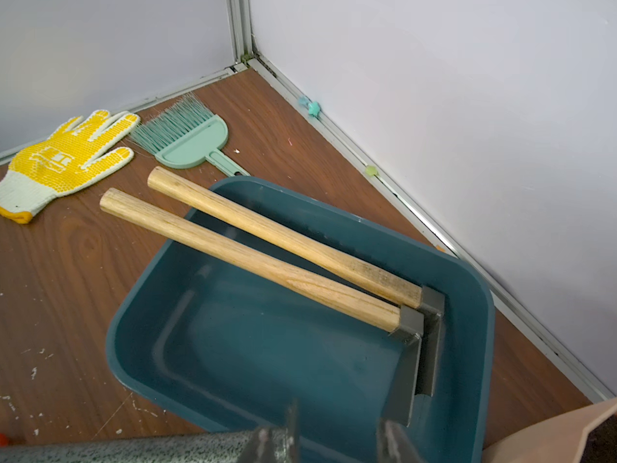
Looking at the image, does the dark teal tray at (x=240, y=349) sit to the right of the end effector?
No.

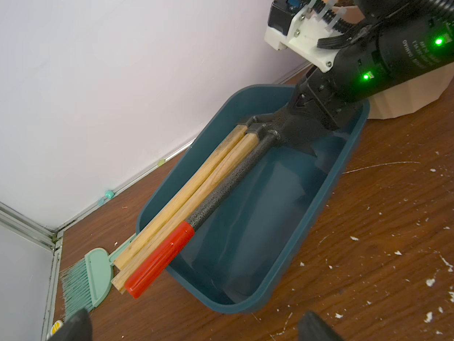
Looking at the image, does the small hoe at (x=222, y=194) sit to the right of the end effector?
Yes.

